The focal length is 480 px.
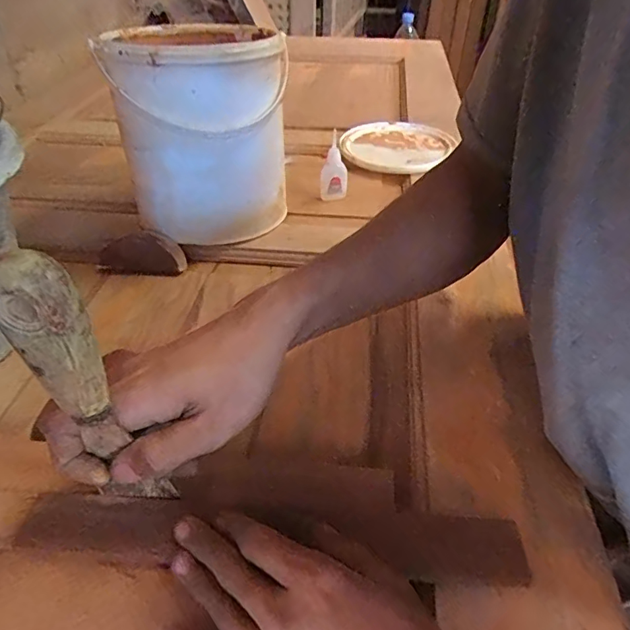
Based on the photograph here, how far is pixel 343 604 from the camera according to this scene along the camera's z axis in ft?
0.646

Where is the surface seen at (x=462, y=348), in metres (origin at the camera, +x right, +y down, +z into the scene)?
(0.126, 0.029, 0.408)

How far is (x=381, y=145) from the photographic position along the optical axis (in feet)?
2.479

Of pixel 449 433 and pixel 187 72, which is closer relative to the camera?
pixel 449 433

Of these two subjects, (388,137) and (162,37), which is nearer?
(162,37)

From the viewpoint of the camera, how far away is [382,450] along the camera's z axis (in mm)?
338

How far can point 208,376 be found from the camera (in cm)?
24.7

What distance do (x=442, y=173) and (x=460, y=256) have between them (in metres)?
0.066

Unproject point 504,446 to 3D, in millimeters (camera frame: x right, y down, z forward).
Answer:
(134, 93, 335)

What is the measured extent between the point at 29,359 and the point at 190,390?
0.077 metres

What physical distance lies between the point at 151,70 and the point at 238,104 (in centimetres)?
7.7

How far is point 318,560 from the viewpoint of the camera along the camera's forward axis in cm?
21.4

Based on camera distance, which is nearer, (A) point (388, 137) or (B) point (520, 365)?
(B) point (520, 365)

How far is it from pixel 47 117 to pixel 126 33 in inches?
18.47

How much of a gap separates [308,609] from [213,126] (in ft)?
1.333

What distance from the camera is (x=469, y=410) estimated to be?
1.183 feet

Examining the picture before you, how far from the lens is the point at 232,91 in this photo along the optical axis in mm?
434

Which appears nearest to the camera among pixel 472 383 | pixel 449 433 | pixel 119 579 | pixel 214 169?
pixel 119 579

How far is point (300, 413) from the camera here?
14.35 inches

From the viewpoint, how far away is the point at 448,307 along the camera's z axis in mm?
442

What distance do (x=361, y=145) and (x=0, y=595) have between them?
691mm

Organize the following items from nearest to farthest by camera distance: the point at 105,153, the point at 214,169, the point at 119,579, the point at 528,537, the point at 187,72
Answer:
the point at 119,579
the point at 528,537
the point at 187,72
the point at 214,169
the point at 105,153

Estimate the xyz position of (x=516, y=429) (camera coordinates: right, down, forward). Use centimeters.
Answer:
(14.8, 8.4, 34.8)
